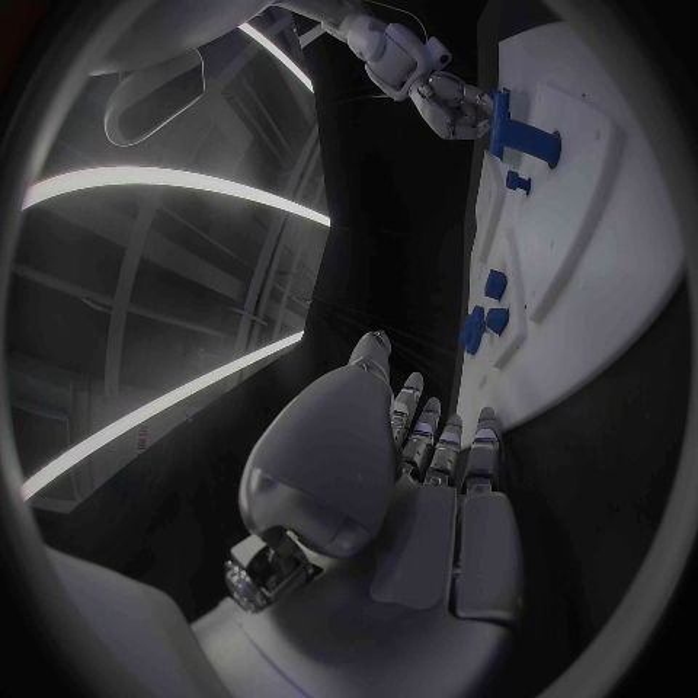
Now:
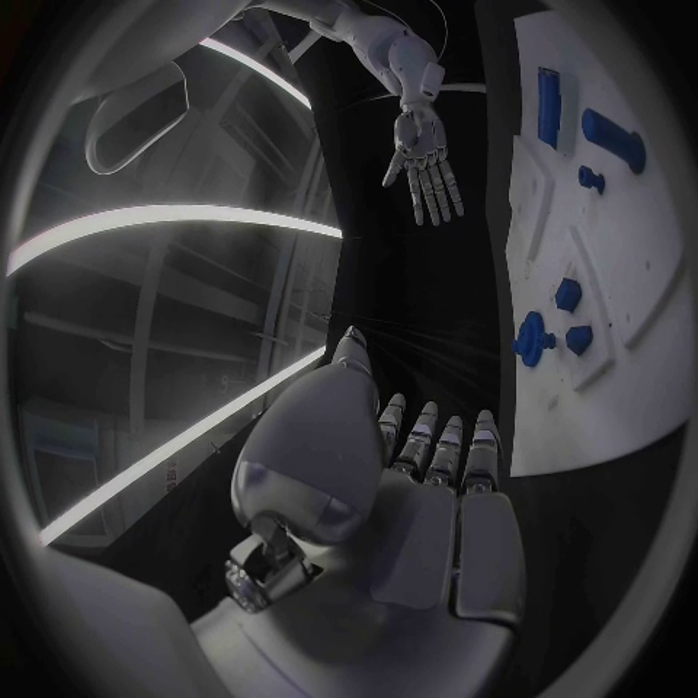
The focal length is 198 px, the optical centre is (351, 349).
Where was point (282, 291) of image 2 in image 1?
[266, 271]
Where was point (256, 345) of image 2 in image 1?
[236, 321]
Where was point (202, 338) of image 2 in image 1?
[183, 307]
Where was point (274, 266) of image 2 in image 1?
[260, 245]
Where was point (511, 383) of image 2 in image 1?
[461, 373]
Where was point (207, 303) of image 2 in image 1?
[190, 272]
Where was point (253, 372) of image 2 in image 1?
[230, 348]
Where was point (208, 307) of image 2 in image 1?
[191, 277]
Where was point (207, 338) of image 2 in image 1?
[187, 307]
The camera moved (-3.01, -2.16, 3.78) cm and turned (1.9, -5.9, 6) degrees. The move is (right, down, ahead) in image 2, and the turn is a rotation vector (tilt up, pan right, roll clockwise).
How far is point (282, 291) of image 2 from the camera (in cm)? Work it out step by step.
Match in image 1: (266, 271)
Lens distortion: too large to triangulate
Depth ≈ 234.2 cm
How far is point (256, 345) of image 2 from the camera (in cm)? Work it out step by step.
Match in image 1: (236, 321)
Lens distortion: too large to triangulate
Depth ≈ 228.5 cm
